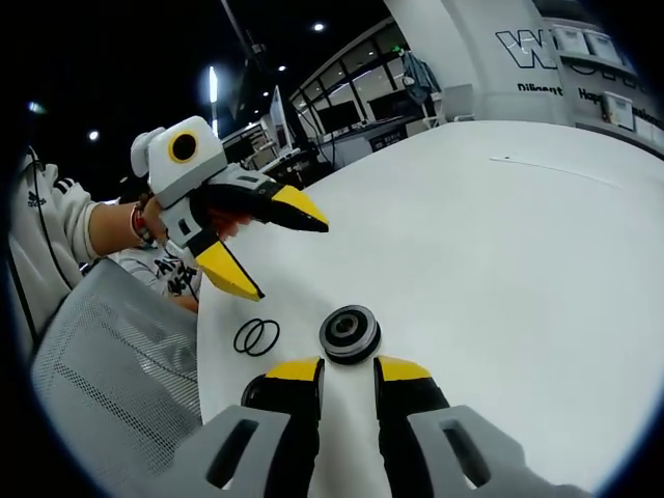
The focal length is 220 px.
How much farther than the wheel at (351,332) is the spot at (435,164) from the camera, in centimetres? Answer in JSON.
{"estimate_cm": 25.6}

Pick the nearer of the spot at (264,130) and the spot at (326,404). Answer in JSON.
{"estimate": "spot at (326,404)"}

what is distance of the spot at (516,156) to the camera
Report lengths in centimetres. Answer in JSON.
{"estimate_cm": 29.8}

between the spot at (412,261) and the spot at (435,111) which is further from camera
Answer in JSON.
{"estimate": "spot at (435,111)"}

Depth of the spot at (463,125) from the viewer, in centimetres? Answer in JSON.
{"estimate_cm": 70.5}

